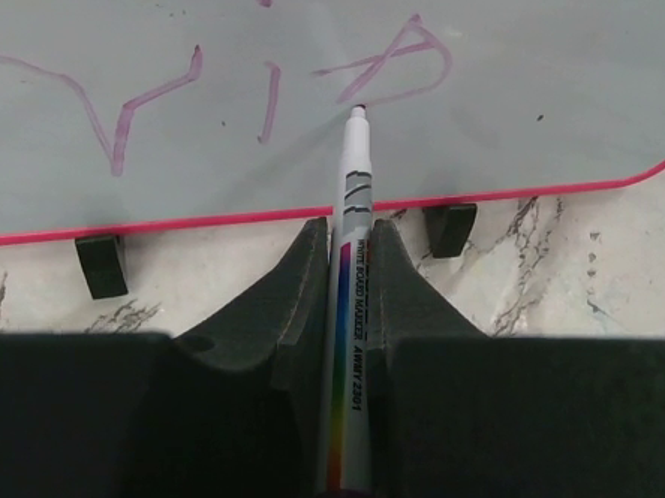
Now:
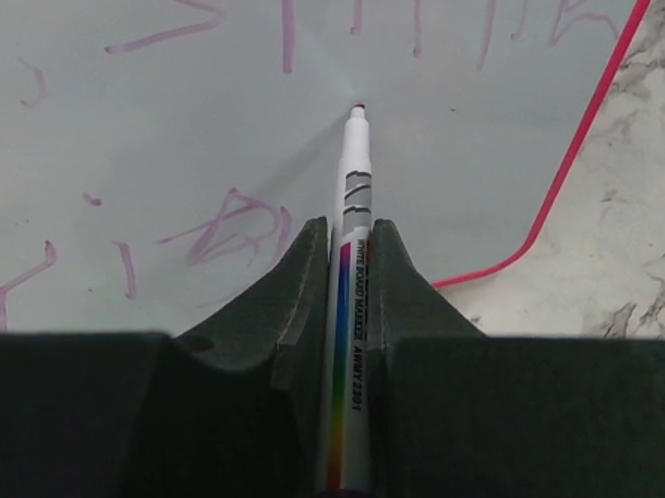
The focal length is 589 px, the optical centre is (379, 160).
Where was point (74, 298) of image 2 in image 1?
[203, 131]
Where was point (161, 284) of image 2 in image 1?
[298, 131]
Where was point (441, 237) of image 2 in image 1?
[597, 127]
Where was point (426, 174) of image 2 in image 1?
[617, 40]
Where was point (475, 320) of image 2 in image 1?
[594, 236]
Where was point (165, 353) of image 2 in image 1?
on the gripper
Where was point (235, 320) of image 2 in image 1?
on the gripper
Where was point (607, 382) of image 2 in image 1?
on the gripper
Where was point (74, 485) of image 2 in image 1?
on the gripper
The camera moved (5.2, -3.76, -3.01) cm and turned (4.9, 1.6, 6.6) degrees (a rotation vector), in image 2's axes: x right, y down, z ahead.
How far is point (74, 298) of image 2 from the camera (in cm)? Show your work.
Match in image 1: (203, 131)
Lens distortion: small
Without the rotation = (203, 131) rotated by (-4.9, -1.6, -6.6) degrees = (185, 203)
Shift in x = 185 - 74 = 111 px
Pixels from centre = 185 - 379 = -194 px
Depth = (focal length * move right - pixels from centre * move ahead) / shift = (589 * 5.2 - (-194) * (-3.01)) / 111 = (3062.8 - 583.94) / 111 = 2478.86 / 111 = 22.3 cm
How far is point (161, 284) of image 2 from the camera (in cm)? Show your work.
Match in image 1: (298, 131)
Lens distortion: small
Without the rotation = (298, 131) rotated by (-4.9, -1.6, -6.6) degrees = (281, 192)
Shift in x = 281 - 161 = 120 px
Pixels from centre = 281 - 379 = -98 px
Depth = (focal length * move right - pixels from centre * move ahead) / shift = (589 * 5.2 - (-98) * (-3.01)) / 120 = (3062.8 - 294.98) / 120 = 2767.82 / 120 = 23.1 cm
